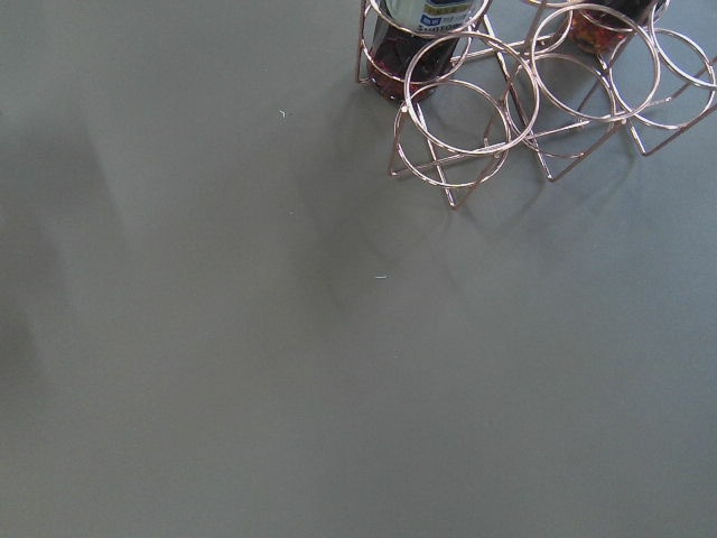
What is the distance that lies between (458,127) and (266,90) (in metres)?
0.168

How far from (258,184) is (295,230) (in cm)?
5.0

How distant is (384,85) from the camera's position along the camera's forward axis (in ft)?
1.378

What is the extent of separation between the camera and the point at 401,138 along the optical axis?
1.459 ft

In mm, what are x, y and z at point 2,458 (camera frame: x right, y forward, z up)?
(-261, 379, -137)

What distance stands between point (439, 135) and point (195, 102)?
0.209 meters

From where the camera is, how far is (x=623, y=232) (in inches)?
17.25

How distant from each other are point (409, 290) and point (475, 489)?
0.158 m

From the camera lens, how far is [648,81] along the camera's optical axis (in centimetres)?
46.9

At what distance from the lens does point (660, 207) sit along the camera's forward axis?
1.457ft

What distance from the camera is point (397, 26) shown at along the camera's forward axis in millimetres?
339

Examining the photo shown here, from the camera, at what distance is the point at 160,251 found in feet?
1.359

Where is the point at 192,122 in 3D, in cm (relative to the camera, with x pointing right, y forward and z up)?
(-14.0, 43.7, 12.5)

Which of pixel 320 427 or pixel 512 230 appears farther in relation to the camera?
pixel 512 230

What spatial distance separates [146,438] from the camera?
0.387 metres

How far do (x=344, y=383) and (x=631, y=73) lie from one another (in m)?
0.376

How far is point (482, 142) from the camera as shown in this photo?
44.8 cm

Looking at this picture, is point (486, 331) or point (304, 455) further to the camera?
point (486, 331)

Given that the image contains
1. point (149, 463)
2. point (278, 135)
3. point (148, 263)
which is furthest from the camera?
point (278, 135)

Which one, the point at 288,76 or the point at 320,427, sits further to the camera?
the point at 288,76

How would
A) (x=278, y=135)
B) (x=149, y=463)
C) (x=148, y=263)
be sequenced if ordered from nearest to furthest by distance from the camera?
(x=149, y=463) < (x=148, y=263) < (x=278, y=135)

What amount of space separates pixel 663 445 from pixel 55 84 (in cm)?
57.5

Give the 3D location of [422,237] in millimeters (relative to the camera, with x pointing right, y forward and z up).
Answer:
(52, 428, 29)
